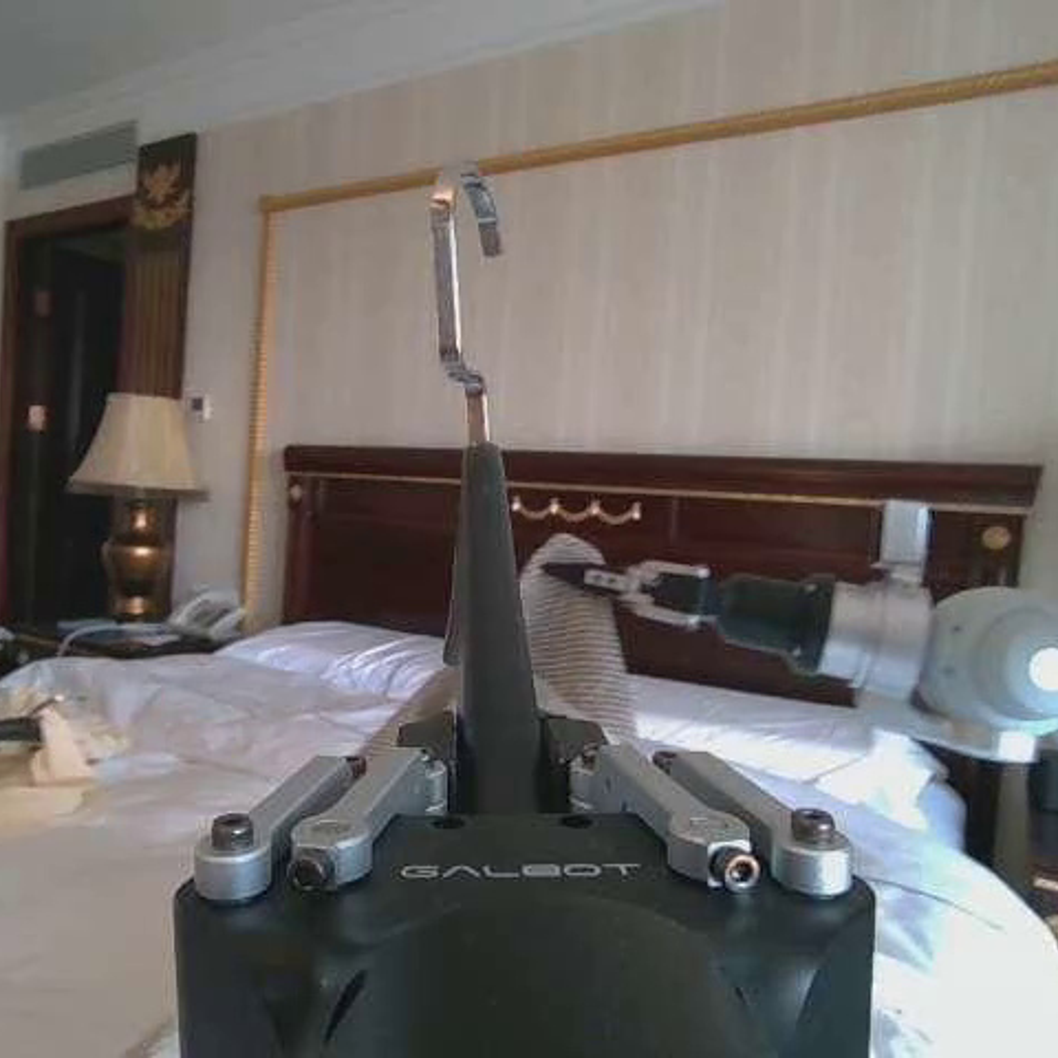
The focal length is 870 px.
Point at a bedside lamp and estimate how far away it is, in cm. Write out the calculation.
Position in the image: (137, 461)
Opposite edges: (111, 396), (162, 583)
Size in the image = √((162 - 111)² + (583 - 396)²) = 194 px
Actual size ≈ 62.4 cm
Depth = focal length · actual size / size in the image = 870 · 62.4 / 194 = 279.8 cm
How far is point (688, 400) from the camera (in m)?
2.107
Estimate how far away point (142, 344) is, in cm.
314.8
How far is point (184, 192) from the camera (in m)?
3.025
